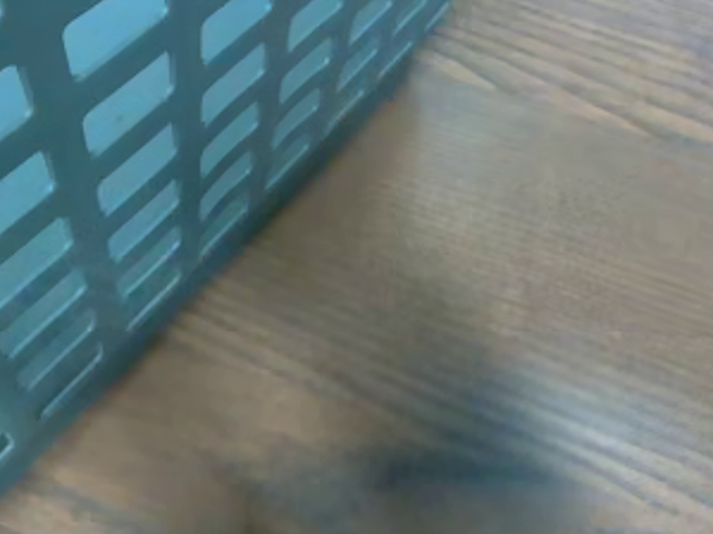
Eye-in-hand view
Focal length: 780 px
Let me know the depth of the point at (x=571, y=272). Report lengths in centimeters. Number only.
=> 31.9
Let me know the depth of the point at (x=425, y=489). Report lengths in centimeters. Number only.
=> 26.3
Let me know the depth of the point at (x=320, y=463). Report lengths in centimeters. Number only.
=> 26.4
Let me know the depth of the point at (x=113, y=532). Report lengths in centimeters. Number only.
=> 24.3
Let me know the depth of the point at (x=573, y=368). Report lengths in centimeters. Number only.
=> 29.5
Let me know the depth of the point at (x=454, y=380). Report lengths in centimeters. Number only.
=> 28.6
